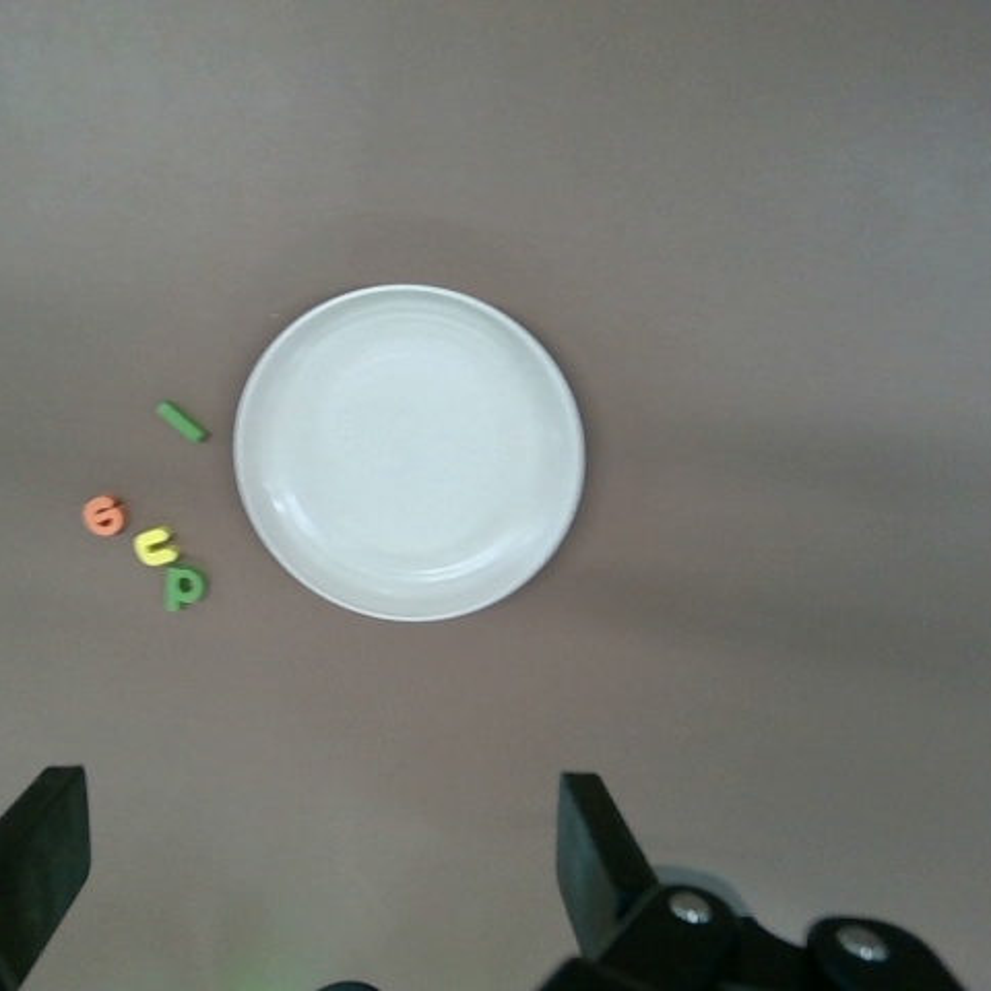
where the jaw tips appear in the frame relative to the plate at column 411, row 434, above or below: below
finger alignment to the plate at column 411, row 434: 3.1 centimeters right; 6.1 centimeters up
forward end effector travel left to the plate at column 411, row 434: 31.5 centimeters
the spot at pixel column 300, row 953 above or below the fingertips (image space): below
